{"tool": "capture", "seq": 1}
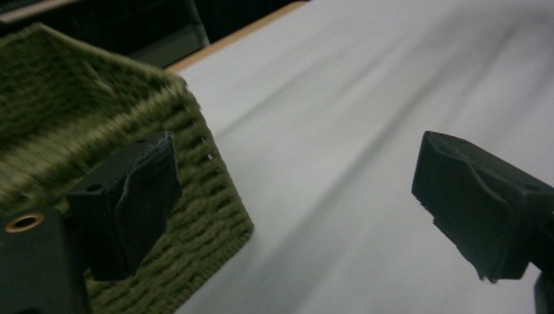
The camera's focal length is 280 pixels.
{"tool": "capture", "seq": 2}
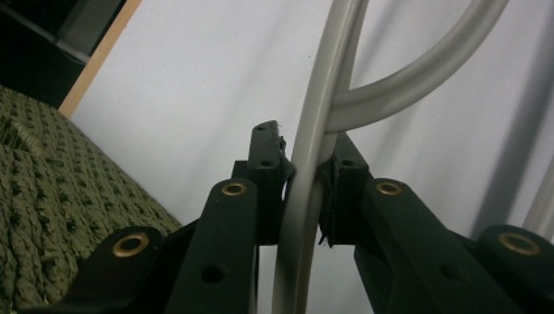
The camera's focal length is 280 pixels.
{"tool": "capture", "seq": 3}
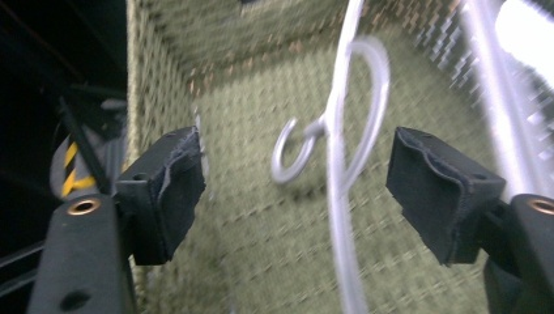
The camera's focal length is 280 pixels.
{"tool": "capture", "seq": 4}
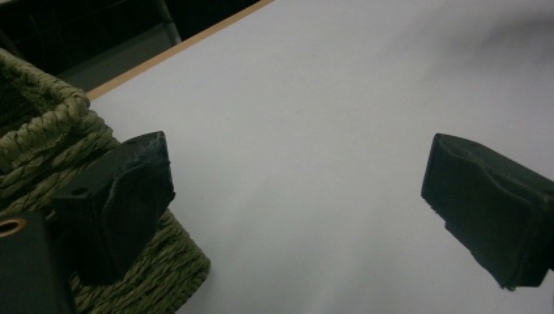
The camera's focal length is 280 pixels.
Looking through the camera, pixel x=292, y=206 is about 0.193 m away.
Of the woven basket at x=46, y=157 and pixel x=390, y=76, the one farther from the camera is pixel x=390, y=76.
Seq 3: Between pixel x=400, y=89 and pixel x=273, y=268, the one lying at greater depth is pixel x=400, y=89.
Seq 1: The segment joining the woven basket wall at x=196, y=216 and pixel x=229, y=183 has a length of 0.026 m.
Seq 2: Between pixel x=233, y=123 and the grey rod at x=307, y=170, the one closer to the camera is the grey rod at x=307, y=170.
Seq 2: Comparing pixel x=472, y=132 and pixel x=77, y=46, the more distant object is pixel x=77, y=46.
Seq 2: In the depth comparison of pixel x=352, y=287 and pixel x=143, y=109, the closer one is pixel x=352, y=287.
